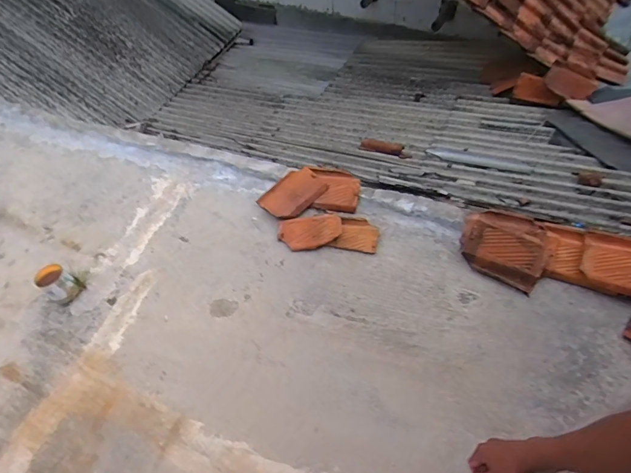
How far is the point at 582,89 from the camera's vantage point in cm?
232.5

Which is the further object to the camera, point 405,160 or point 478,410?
point 405,160

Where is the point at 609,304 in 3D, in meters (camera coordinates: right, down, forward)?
(1.053, 0.242, 1.421)

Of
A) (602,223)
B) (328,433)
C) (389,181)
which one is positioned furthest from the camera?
(389,181)

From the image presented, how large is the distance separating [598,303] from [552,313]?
0.16m

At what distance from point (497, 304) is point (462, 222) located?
1.226 feet

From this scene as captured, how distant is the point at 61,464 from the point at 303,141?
2.27m

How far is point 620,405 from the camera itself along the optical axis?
126.1 cm

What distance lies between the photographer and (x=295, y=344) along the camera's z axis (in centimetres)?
147.5

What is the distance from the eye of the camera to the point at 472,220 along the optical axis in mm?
1644

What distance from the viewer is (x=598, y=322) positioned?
140.0 centimetres

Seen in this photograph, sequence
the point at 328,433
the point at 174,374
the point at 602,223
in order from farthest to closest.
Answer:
the point at 602,223 > the point at 174,374 > the point at 328,433

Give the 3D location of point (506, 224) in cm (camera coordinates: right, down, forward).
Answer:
(75.6, -4.8, 156.2)

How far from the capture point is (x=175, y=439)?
4.342 ft

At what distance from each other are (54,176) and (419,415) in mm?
2133

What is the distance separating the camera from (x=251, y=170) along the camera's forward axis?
2.00 meters

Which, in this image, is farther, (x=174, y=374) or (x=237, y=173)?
(x=237, y=173)

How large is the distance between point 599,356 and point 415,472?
2.417 feet

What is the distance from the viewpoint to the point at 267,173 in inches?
78.14

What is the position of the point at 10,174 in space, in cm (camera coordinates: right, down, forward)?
(-167.8, -34.3, 212.0)

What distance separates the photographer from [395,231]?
1.73 metres

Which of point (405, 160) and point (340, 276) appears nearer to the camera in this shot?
point (340, 276)

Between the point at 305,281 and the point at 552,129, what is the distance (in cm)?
179.3
